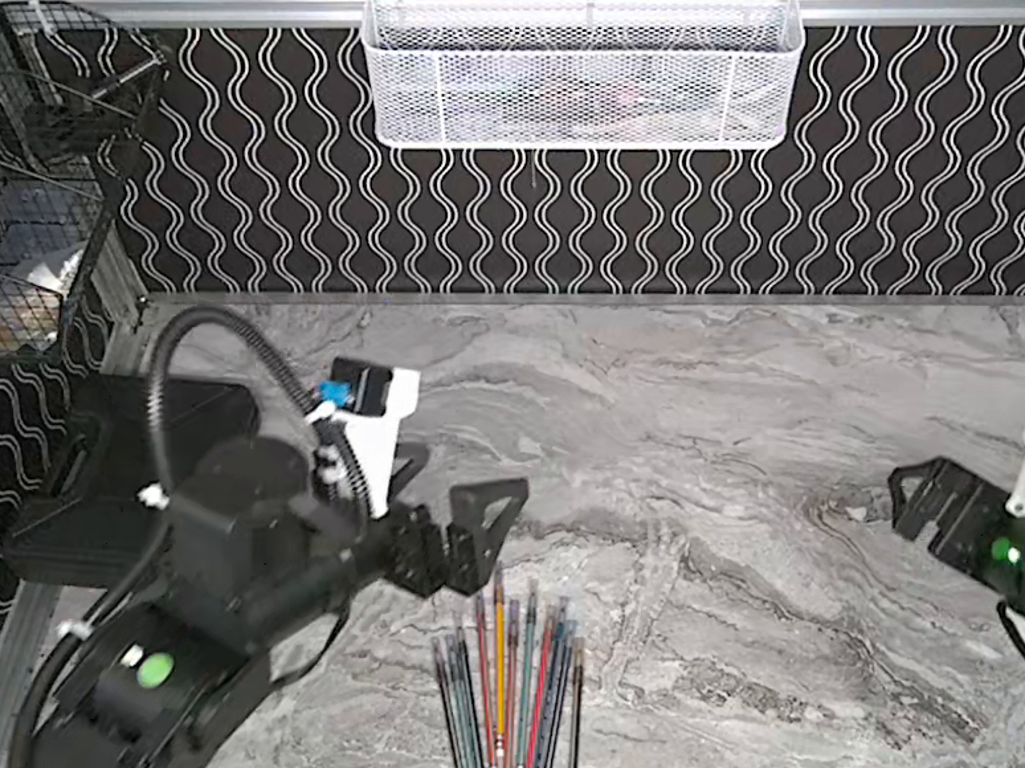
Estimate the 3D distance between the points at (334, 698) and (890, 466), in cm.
62.9
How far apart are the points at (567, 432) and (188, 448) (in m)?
0.402
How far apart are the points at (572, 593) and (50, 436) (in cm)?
60.2
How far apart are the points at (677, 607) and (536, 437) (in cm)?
25.5
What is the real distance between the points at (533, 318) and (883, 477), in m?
0.450
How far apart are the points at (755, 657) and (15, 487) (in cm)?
77.0
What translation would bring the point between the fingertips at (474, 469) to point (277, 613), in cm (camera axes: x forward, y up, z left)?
-14.3, -7.1, 9.9
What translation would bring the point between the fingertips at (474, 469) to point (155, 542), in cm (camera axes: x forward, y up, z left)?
-17.7, -2.7, 15.4
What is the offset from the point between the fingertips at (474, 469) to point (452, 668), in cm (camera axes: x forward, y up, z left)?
23.3, -20.1, 3.9
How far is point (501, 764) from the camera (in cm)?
87.1
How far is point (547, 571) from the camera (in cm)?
99.6
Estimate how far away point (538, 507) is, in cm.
105.2
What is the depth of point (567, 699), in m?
0.909
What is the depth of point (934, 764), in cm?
87.5
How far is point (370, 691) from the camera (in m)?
0.916
